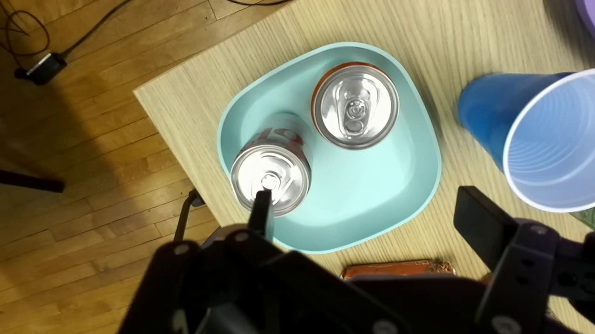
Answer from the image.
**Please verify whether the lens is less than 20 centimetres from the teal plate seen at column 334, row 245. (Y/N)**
N

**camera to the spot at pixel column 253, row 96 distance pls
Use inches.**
It's roughly 12.1 inches from the lens.

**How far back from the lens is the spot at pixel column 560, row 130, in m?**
Roughly 0.262 metres from the viewpoint.

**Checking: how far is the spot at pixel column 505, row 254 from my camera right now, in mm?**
Around 99 millimetres.

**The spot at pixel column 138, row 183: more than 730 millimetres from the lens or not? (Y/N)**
Y

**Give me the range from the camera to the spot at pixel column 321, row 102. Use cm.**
21.3 centimetres from the camera.

